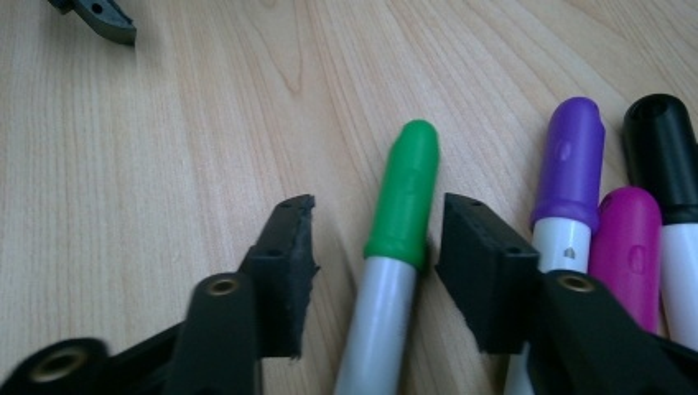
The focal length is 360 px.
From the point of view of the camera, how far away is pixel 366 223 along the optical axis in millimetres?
114

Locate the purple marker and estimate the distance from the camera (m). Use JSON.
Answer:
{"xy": [568, 176], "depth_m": 0.104}

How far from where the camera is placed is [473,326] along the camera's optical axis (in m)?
0.075

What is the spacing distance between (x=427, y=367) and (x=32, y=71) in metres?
0.179

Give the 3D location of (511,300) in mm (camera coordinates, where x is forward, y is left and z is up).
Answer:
(68, -31, -20)

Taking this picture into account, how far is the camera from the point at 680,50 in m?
0.142

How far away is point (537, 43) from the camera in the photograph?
5.66 inches

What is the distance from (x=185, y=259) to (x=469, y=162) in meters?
0.098

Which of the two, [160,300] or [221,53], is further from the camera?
[221,53]

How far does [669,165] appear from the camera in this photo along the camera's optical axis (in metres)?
0.107

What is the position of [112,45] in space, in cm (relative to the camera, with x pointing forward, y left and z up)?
(14.4, 9.6, 6.2)

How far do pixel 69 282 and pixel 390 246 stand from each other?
97 millimetres

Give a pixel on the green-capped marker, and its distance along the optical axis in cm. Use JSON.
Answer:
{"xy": [400, 239], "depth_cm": 9.9}

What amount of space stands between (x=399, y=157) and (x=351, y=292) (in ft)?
0.143

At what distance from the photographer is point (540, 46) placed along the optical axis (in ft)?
0.470

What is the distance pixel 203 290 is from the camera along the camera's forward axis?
0.206 feet

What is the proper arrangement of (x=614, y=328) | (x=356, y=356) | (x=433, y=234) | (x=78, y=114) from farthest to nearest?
(x=78, y=114) → (x=433, y=234) → (x=356, y=356) → (x=614, y=328)

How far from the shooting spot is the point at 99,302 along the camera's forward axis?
10.5cm

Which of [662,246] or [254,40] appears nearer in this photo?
[662,246]
